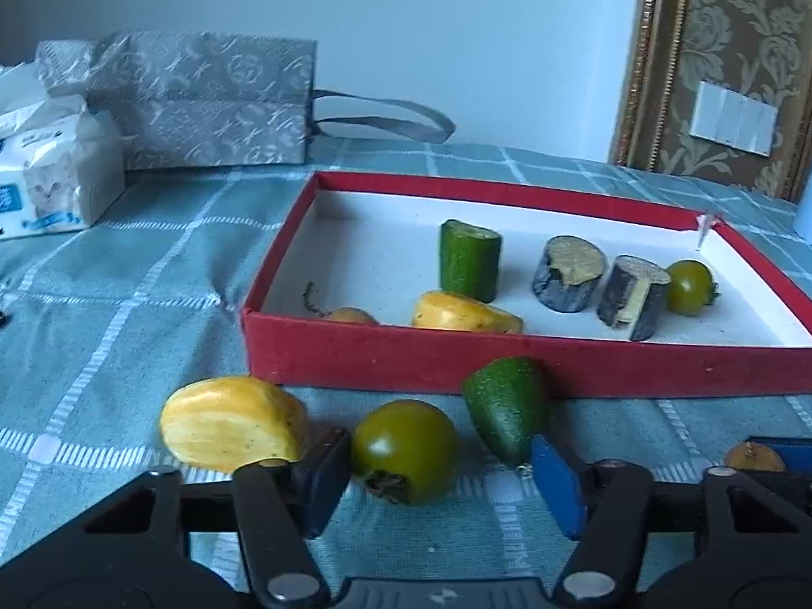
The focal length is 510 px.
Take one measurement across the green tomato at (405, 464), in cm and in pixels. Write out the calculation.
Actual size ≈ 3.2 cm
Edge pixels: (405, 400), (405, 504)
Size in the image = 504 − 400 = 104 px
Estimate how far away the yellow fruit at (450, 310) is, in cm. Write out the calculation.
Actual size ≈ 4.3 cm
Edge pixels: (414, 308), (514, 315)
Size in the image = √((514 − 414)² + (315 − 308)²) = 100 px
Distance = focal length × actual size ÷ size in the image = 510 × 4.3 ÷ 100 = 21.9 cm
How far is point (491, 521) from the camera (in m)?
0.16
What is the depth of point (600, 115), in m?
0.70
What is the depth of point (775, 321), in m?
0.29
